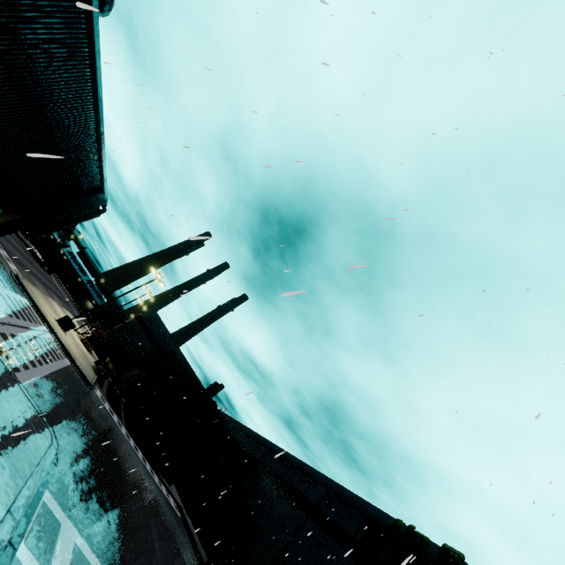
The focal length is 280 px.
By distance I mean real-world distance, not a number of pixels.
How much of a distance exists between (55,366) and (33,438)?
10.9m

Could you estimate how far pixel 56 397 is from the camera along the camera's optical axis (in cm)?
1333

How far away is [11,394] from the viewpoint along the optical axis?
8.38 metres

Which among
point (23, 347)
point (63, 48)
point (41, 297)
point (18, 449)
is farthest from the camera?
point (41, 297)

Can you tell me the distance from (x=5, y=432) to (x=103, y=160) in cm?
713

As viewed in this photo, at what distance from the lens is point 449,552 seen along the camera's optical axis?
16.0 metres

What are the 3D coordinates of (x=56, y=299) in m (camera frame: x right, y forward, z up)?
(-35.08, 43.94, -2.68)

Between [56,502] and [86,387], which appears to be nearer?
[56,502]

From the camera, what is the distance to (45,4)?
3.92 meters

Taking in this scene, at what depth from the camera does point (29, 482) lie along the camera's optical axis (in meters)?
6.44

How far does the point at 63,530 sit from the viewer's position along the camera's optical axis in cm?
719

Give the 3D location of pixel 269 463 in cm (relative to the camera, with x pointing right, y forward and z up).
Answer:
(-142, 3133, -2002)

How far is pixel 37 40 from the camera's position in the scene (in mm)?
4262

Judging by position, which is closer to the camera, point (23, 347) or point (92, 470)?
point (92, 470)

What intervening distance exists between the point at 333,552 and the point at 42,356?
2252 cm

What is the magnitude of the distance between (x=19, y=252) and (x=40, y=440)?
38958 mm

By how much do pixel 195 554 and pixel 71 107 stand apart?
2927cm

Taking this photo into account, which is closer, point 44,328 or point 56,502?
point 56,502

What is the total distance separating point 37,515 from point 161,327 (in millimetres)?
46486

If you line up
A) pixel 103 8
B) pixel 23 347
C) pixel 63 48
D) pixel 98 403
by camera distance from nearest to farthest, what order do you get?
pixel 63 48
pixel 103 8
pixel 23 347
pixel 98 403

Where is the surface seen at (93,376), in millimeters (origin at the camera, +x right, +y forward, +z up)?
(-17973, 26812, -8924)

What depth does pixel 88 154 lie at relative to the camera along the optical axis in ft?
23.8

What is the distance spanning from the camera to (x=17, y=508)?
5.51 m
